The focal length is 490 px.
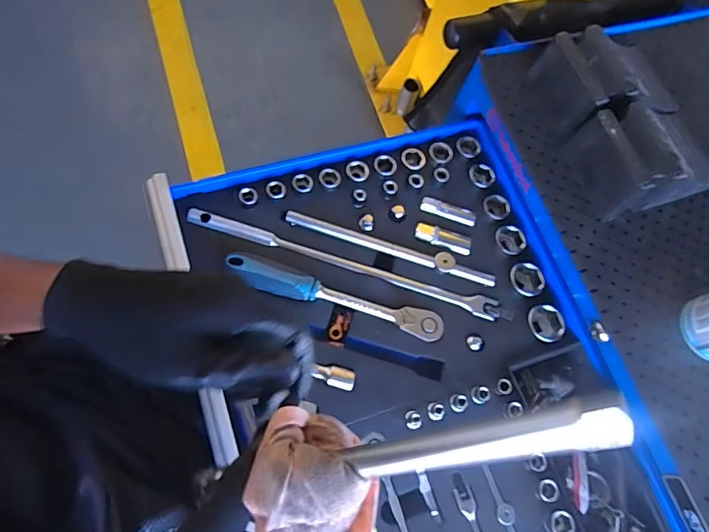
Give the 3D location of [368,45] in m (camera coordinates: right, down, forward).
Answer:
(0.047, -0.754, 1.685)

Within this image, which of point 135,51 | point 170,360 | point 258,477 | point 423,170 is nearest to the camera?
point 258,477

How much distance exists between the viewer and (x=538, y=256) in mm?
575

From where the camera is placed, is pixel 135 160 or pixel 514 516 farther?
pixel 135 160

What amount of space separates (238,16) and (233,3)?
47mm

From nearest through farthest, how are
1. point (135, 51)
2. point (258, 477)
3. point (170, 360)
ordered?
point (258, 477)
point (170, 360)
point (135, 51)

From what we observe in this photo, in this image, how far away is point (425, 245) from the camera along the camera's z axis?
57.2 centimetres

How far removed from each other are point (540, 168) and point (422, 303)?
0.632 feet

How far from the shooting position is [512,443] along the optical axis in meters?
0.20

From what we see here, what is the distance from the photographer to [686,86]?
0.61 meters

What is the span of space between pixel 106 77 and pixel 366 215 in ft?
4.82

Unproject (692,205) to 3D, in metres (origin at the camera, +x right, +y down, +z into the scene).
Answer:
(0.371, -0.067, 0.543)

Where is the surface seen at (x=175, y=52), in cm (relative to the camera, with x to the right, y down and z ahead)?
(-57.1, -68.1, 156.7)

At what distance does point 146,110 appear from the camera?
1.61m

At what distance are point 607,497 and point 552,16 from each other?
586 mm

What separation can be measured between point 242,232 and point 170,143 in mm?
1233

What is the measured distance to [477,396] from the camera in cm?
51.2

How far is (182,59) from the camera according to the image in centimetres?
156.2

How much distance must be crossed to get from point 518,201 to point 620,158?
133 mm

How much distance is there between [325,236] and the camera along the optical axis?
21.88 inches

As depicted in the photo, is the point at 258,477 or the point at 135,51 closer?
the point at 258,477

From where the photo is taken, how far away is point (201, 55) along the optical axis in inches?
69.91

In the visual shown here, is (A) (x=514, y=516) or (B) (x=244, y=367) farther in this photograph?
(A) (x=514, y=516)
